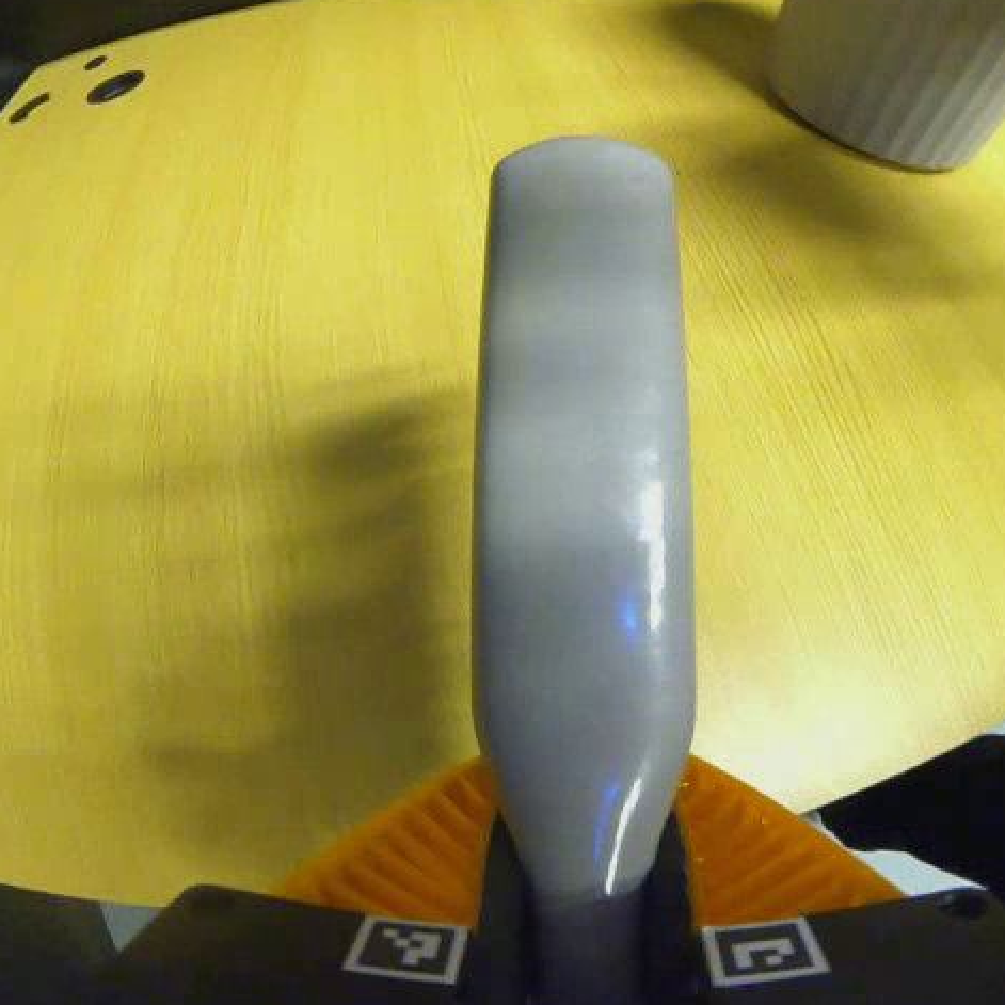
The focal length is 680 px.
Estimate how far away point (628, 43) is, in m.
0.437
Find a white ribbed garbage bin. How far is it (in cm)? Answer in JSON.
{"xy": [924, 16], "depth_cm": 27.9}
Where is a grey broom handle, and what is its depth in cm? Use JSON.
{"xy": [585, 517], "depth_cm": 10.7}
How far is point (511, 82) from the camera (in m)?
0.398
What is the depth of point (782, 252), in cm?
34.3
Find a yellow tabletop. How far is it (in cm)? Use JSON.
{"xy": [167, 474], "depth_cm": 25.6}
